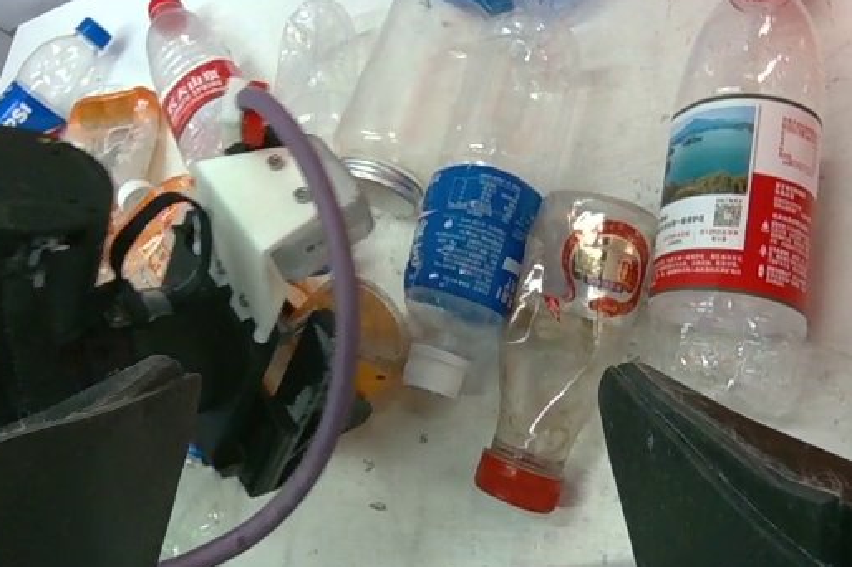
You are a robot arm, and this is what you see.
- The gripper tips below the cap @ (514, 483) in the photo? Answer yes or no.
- no
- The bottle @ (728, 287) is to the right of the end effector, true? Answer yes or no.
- yes
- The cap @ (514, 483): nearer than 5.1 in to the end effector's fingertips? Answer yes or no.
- no
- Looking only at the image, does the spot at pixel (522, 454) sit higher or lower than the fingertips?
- lower
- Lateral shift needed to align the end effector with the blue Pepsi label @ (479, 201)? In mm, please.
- 39 mm right
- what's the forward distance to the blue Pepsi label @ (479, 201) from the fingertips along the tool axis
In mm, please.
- 186 mm
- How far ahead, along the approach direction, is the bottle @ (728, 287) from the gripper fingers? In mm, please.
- 102 mm
